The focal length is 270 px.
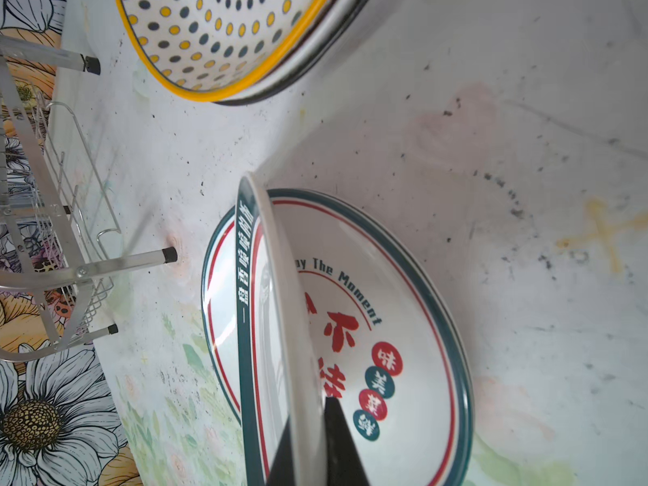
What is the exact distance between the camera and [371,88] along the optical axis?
0.142 metres

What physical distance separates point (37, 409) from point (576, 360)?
0.903 m

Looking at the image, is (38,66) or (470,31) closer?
(470,31)

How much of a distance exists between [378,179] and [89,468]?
879mm

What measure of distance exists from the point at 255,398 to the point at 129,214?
286 millimetres

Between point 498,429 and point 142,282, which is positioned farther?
point 142,282

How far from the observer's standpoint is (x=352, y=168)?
15.6cm

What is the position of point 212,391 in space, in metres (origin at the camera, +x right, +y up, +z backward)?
(-0.129, -0.160, -0.304)

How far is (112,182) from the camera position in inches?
14.22

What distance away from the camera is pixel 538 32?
105 mm

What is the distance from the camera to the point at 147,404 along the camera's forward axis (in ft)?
1.507

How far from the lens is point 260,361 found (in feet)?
0.656

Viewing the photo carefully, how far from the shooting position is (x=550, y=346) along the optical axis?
0.117m

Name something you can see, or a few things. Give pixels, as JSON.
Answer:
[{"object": "held plate", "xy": [271, 319]}]

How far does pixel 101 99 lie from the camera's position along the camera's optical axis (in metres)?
0.331

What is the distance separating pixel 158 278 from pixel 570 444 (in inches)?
15.05

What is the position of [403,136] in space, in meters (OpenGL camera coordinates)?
(0.038, 0.048, -0.137)

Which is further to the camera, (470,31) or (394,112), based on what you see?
(394,112)
